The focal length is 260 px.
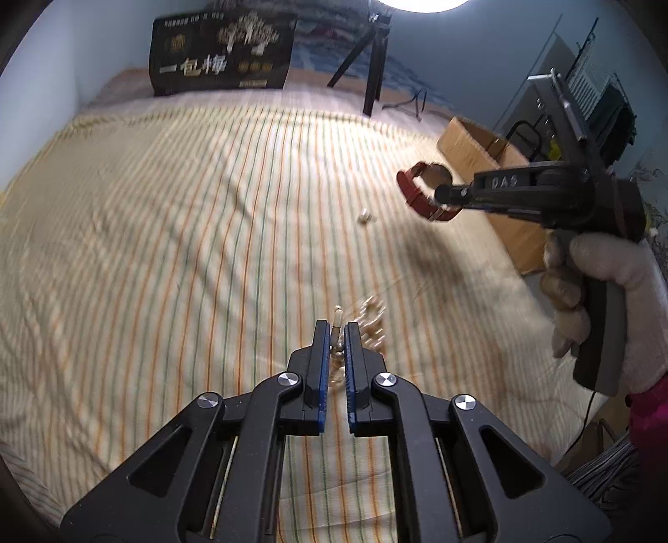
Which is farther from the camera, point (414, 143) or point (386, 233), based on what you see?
point (414, 143)

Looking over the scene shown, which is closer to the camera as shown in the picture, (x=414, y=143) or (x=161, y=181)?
(x=161, y=181)

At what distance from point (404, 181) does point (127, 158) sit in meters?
0.28

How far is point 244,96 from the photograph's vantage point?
1.036 feet

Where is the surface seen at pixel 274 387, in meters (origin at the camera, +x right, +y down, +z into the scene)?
(-0.019, 0.040, 0.074)

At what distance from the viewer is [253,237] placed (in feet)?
0.60

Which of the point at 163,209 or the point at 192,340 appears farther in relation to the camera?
the point at 163,209

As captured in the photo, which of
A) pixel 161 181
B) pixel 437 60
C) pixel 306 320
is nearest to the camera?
pixel 306 320

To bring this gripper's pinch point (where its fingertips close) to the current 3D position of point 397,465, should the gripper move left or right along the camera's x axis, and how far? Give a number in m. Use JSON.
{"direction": "right", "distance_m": 0.017}

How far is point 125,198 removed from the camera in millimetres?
164

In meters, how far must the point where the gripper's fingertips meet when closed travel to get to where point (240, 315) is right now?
0.06

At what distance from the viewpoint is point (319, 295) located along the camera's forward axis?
174 millimetres

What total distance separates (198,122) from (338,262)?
24.4 cm

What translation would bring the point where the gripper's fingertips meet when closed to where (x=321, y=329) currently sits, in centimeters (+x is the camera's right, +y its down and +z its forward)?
(-0.6, -0.5, -1.6)

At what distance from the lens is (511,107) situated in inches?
58.55

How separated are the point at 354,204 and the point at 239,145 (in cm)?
14.0

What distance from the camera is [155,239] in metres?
0.16

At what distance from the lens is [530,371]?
18.1cm

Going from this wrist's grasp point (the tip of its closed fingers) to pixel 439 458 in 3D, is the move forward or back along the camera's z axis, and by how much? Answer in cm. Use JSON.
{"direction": "back", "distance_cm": 8.6}

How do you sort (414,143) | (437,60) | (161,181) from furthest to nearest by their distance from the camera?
(437,60) → (414,143) → (161,181)

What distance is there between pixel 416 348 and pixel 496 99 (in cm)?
226.8

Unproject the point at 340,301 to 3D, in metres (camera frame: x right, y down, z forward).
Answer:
(0.004, 0.026, 0.175)

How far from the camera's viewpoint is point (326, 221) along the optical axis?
0.688 ft

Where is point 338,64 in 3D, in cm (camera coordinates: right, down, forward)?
(1.2, -64.6, 65.3)

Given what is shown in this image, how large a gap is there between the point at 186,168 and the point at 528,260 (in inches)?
14.71

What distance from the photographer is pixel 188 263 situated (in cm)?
15.6

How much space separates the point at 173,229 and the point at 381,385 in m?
0.18
